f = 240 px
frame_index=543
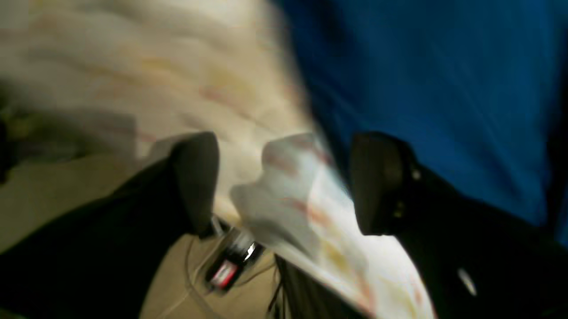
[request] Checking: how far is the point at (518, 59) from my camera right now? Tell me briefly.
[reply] About 0.157 m.
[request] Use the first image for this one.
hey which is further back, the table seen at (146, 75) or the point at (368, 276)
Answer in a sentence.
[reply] It's the point at (368, 276).
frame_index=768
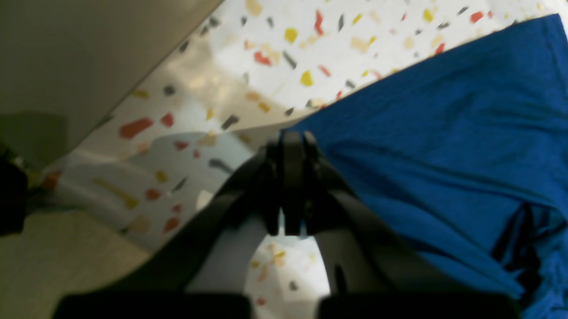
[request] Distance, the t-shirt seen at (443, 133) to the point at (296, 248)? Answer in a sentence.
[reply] My estimate is 0.187 m.
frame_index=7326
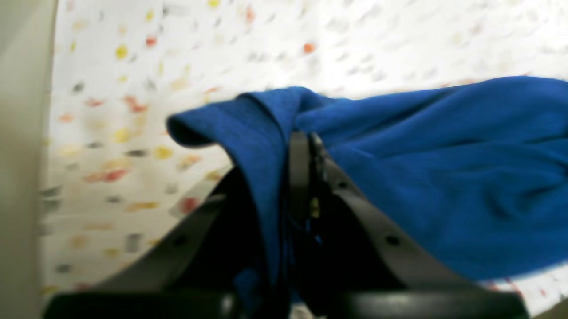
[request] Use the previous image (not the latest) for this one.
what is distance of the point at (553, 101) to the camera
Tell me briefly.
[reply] Roughly 0.286 m.
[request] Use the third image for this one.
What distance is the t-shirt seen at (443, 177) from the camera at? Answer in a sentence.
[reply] I'd estimate 0.183 m.
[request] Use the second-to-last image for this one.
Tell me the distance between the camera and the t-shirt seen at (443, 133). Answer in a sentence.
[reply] The camera is 0.245 m from the t-shirt seen at (443, 133).
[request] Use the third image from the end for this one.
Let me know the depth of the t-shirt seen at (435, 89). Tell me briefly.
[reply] Somewhere near 0.154 m.
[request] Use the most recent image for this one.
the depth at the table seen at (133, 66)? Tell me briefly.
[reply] 0.207 m, roughly.
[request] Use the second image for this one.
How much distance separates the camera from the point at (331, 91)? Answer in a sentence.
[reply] It's roughly 0.212 m from the lens.
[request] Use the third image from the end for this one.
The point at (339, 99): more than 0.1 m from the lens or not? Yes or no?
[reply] yes
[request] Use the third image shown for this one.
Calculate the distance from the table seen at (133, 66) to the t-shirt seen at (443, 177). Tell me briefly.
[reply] About 0.270 m, straight-line.
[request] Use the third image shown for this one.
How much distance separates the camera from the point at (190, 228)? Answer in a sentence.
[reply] The camera is 0.070 m from the point at (190, 228).
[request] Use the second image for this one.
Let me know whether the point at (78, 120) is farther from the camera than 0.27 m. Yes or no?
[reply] no
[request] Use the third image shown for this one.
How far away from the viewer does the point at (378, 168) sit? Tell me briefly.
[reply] Depth: 0.180 m.
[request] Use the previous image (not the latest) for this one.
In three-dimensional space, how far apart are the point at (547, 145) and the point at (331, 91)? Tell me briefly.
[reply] approx 0.291 m
